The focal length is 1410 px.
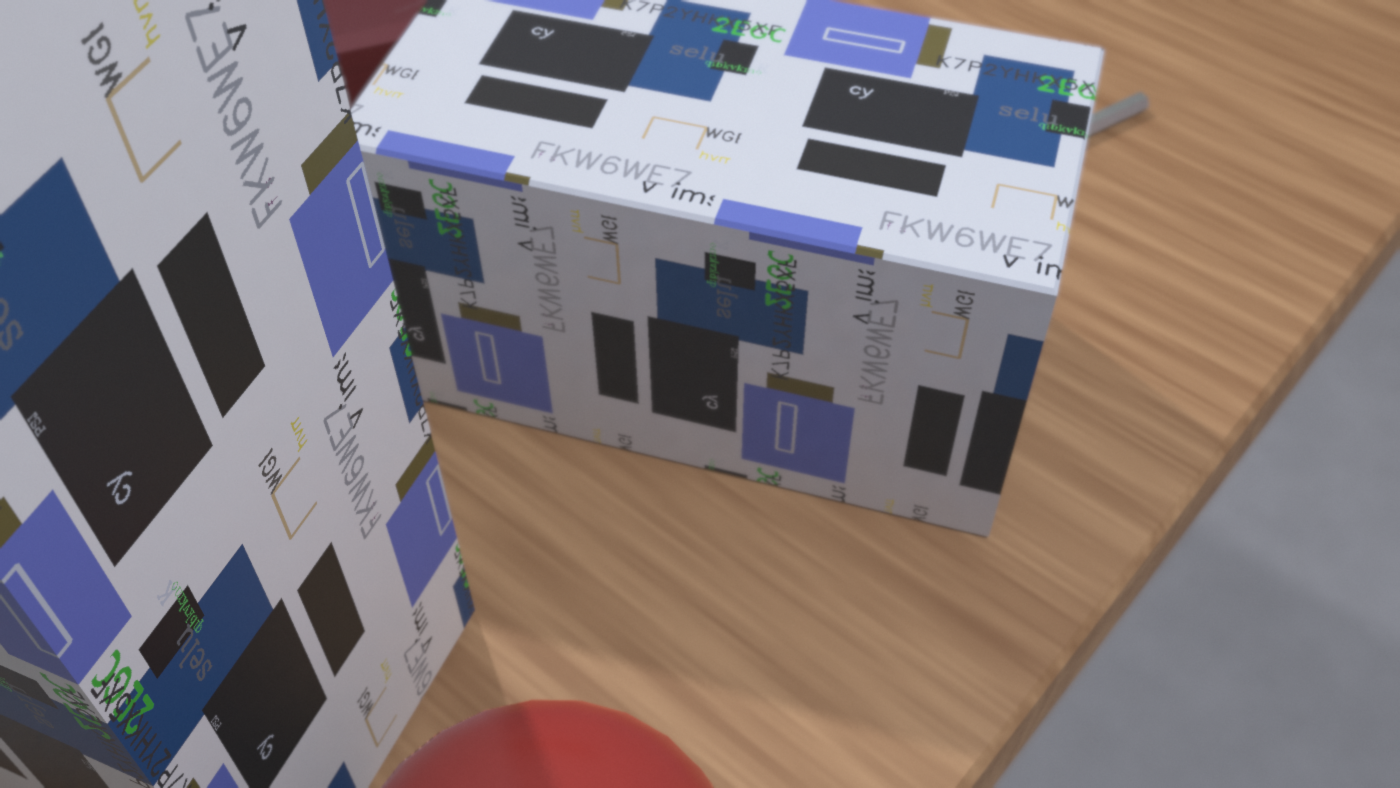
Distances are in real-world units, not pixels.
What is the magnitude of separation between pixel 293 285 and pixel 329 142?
0.019 meters

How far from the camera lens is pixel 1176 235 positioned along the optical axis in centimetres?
34.2

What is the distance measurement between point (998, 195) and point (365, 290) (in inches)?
4.38

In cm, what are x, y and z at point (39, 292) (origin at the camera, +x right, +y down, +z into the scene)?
(-6.4, -1.0, 13.7)

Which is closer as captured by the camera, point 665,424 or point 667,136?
point 667,136

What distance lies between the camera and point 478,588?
0.918 feet

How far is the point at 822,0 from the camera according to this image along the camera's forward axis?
0.280 metres

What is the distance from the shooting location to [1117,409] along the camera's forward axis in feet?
1.010

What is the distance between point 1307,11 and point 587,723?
31.1 centimetres

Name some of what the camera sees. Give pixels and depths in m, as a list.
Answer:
- box [735, 232]: 0.241 m

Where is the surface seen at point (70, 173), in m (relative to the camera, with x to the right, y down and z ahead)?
(-0.061, -0.021, 0.136)

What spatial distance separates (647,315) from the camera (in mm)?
265

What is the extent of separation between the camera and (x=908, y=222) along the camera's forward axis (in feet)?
0.788

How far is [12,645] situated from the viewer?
162mm

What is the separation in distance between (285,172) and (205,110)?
0.018m

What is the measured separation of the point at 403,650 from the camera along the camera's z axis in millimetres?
249

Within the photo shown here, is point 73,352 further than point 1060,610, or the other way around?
point 1060,610

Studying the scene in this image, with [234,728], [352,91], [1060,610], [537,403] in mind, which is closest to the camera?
[234,728]
